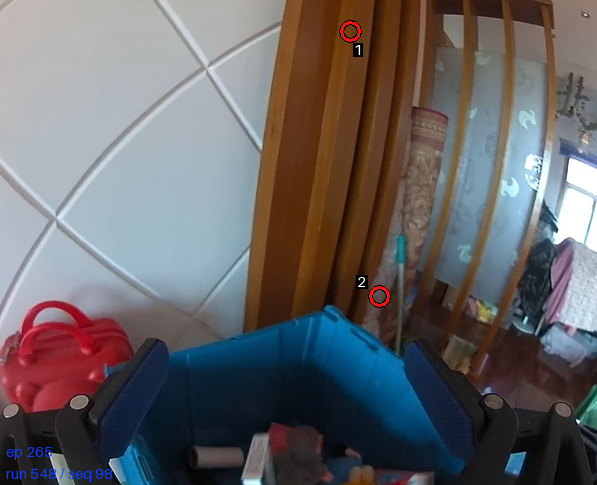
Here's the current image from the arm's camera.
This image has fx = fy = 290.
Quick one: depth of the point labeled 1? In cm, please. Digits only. 53.4
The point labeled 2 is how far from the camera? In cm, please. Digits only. 103.7
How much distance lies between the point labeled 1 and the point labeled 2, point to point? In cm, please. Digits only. 88.0
